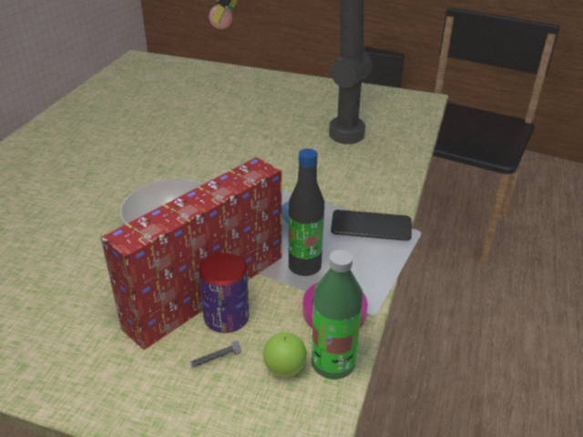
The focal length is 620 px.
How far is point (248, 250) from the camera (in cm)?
102.9
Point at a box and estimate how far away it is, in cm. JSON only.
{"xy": [184, 239], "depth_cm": 90.0}
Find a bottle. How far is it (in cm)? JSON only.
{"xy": [336, 319], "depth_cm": 82.6}
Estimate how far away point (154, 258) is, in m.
0.869
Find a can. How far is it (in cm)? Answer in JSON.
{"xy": [224, 292], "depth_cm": 91.4}
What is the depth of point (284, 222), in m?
1.201
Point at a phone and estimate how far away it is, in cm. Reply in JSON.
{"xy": [372, 225], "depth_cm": 118.3}
